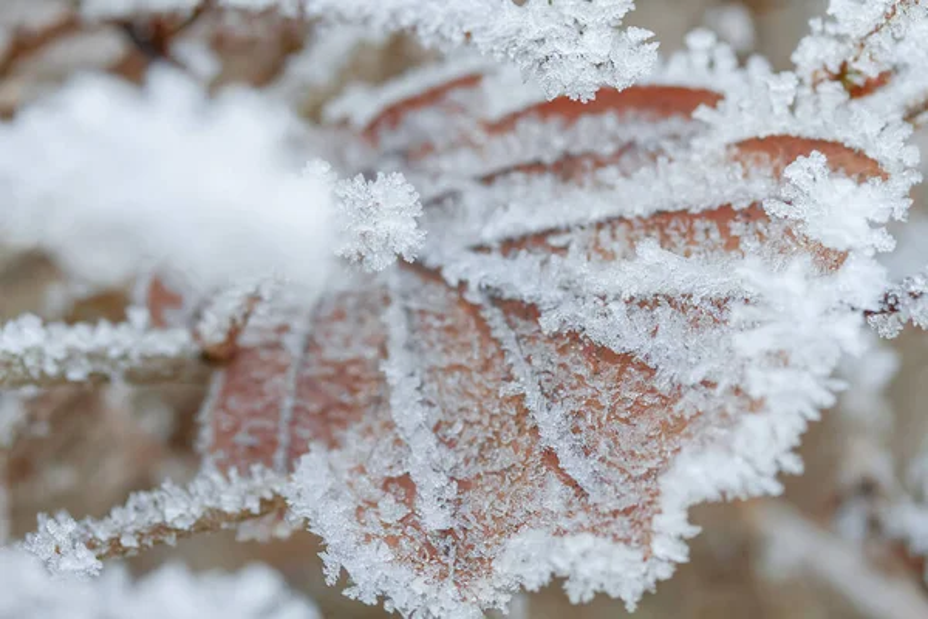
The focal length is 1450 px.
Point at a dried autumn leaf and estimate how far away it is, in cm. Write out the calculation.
Pixel: (556, 347)
Edges: (296, 514), (862, 152)
Apparent span = sqrt((862 - 296)**2 + (514 - 152)**2) = 672 px
Actual span ~ 4.5 cm
Depth = focal length * actual span / apparent span = 1450 * 4.5 / 672 = 9.7 cm
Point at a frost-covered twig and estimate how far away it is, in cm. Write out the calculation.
Pixel: (158, 520)
Edges: (31, 551), (282, 483)
Apparent span = sqrt((282 - 31)**2 + (551 - 483)**2) = 260 px
Actual span ~ 1.8 cm
Depth = focal length * actual span / apparent span = 1450 * 1.8 / 260 = 10.0 cm
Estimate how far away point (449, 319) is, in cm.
10.5
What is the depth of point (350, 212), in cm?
9.2
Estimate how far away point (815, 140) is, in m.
0.098
